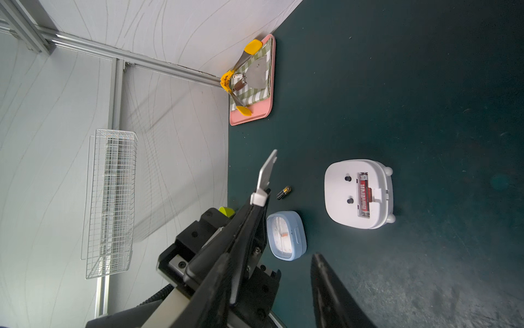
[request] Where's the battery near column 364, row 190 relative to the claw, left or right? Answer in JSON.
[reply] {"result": "right"}
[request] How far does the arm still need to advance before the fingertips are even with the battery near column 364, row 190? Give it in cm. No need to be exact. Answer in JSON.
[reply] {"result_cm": 14}
